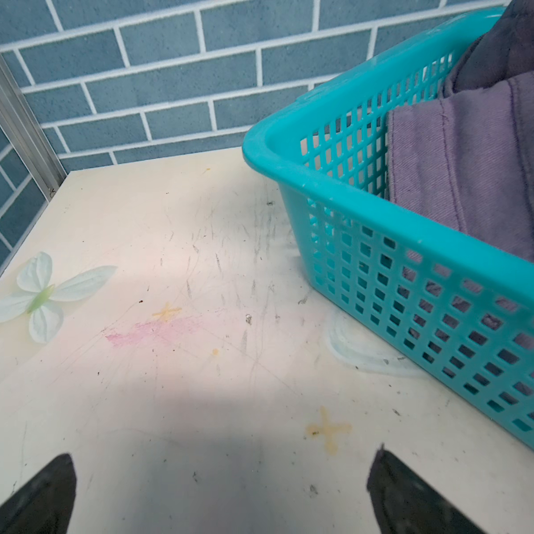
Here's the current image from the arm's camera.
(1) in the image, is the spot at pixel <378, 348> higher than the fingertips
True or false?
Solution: True.
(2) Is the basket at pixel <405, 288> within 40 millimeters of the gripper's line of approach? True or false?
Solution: False.
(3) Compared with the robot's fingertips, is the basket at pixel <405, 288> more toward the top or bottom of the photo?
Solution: Top.
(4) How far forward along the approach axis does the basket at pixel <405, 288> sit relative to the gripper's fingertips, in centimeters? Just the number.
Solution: 6.5
